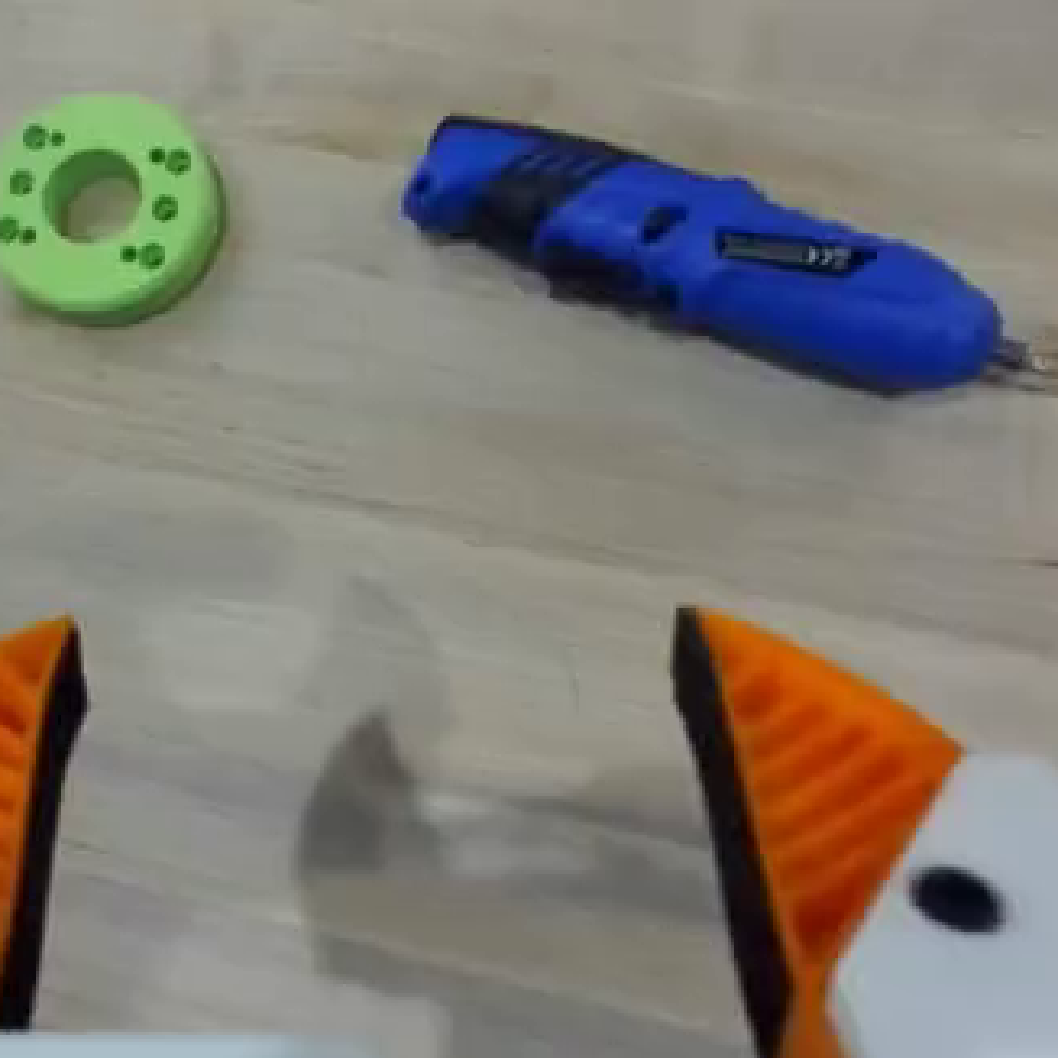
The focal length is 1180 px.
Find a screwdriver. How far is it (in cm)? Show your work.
Pixel: (703, 250)
Edges: (421, 156), (1015, 360)
Size in the image = sqrt((1015 - 421)**2 + (360 - 156)**2) = 628 px
Physical size ~ 22.2 cm
Distance = focal length * physical size / size in the image = 1180 * 22.2 / 628 = 41.7 cm
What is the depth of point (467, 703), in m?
0.417
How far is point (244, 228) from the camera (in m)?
0.456
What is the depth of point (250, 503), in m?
0.438
